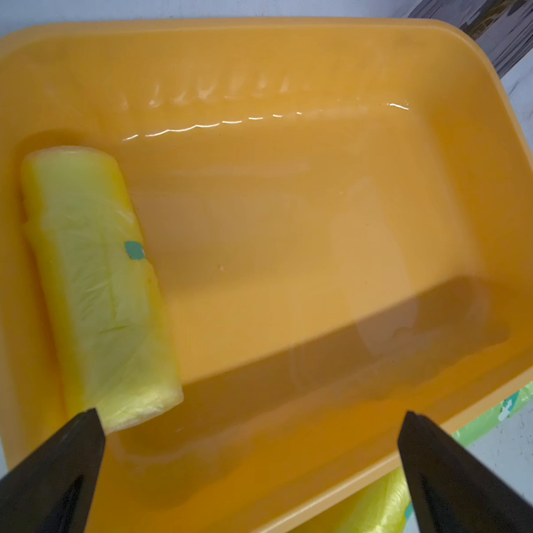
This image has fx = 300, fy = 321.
1. To centre the yellow roll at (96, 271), which direction would be counterproductive to pan, left or right?
right
2. Panning which way, left or right, would bring the yellow roll through the centre of the view before it exits?
left
